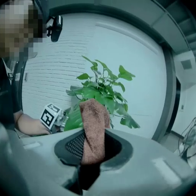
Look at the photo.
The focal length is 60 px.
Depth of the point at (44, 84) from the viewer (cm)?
72 cm
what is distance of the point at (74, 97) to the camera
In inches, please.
32 in
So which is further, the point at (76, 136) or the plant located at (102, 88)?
The plant located at (102, 88)
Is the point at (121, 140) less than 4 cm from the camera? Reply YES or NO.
NO
